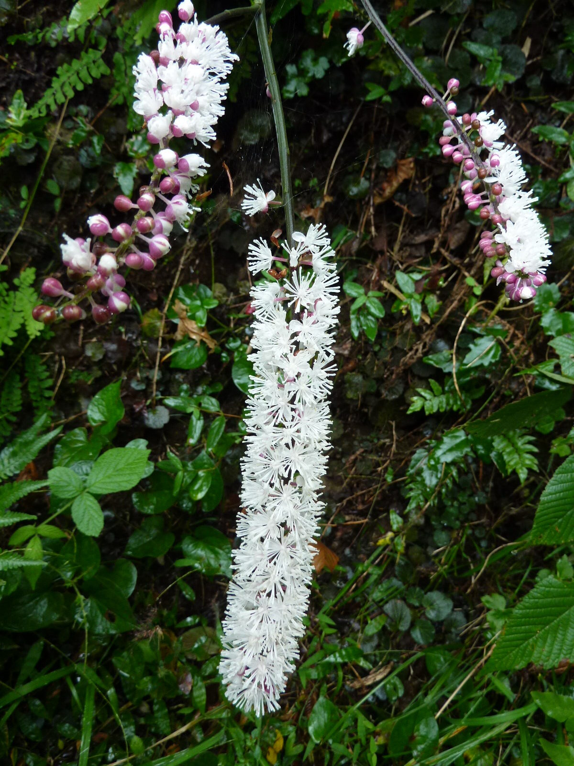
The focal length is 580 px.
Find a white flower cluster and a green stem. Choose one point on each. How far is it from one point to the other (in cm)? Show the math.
White flower cluster: at (281, 470), depth ≈ 17.7 cm
Green stem: at (232, 14), depth ≈ 19.4 cm
Difference across the image ≈ 15.2 cm
Depth difference = 19.4 - 17.7 = 1.7 cm
Total distance = √(difference across the image² + depth difference²) = √(15.2² + 1.7²) = 15.3 cm
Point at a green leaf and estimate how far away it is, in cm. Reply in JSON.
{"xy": [117, 470], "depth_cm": 20.7}
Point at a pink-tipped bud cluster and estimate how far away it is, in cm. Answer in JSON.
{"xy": [498, 197], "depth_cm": 18.9}
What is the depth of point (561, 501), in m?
0.199
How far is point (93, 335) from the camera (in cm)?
26.0
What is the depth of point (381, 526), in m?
0.287
